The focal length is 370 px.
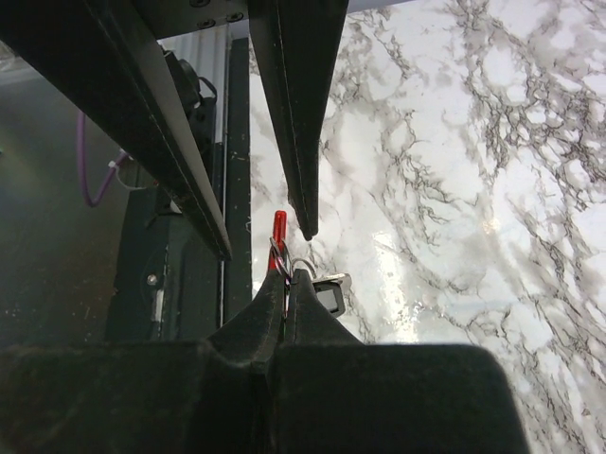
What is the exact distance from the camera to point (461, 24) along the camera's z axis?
1.824 ft

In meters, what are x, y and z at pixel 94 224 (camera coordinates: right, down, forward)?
(-0.270, -0.006, 0.472)

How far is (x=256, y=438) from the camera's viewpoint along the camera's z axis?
0.215ft

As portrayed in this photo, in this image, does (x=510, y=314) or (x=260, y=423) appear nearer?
(x=260, y=423)

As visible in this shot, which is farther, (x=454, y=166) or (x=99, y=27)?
(x=454, y=166)

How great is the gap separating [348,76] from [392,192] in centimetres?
21.4

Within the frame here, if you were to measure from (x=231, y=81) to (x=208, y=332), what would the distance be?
0.390 meters

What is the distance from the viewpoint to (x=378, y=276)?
0.381m

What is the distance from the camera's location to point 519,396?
30.9cm

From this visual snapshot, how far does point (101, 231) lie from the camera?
464 mm

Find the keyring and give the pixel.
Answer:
[301,267]

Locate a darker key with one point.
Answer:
[329,295]

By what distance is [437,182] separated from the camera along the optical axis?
16.74 inches

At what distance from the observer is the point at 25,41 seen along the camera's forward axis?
0.067 metres

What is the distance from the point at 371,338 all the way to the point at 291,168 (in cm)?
27.5

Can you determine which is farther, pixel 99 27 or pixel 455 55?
pixel 455 55

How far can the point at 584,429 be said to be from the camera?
29.1 centimetres

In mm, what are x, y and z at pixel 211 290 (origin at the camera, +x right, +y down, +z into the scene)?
(-102, 67, 404)

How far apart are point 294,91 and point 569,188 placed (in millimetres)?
417
